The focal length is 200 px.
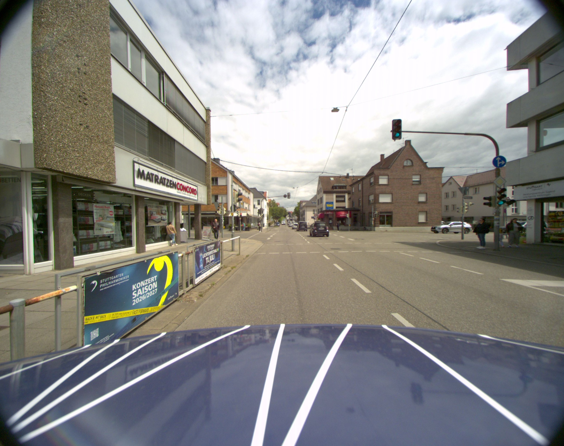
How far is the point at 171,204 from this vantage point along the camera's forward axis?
488 inches

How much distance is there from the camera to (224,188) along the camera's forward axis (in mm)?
31433

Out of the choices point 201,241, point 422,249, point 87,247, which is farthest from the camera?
point 201,241

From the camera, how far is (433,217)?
3162 cm

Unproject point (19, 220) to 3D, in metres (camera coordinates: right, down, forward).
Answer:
(-7.20, -0.14, 5.41)

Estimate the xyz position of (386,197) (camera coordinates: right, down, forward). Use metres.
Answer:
(16.63, -4.51, 31.85)

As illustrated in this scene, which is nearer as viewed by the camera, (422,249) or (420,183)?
(422,249)

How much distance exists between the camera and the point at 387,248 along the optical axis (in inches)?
479

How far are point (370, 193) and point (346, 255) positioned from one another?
2757 centimetres

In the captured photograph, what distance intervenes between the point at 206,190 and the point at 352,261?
13.0 meters

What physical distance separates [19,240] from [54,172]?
6.69ft

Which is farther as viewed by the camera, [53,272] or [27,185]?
[53,272]

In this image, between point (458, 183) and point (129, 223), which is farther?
point (458, 183)

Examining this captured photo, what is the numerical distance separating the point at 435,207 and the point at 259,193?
148 ft

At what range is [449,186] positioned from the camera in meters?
40.1

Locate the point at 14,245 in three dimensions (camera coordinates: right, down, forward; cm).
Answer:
(-737, 55, 543)

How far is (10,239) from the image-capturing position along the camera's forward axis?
540cm

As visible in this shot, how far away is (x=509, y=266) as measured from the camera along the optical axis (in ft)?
23.9

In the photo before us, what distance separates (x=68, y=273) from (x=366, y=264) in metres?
10.0

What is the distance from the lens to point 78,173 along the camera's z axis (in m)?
6.04

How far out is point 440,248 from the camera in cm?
1209

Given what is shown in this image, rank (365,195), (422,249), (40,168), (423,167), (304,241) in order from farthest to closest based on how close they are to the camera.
(365,195) > (423,167) > (304,241) > (422,249) > (40,168)

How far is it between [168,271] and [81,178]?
17.7ft
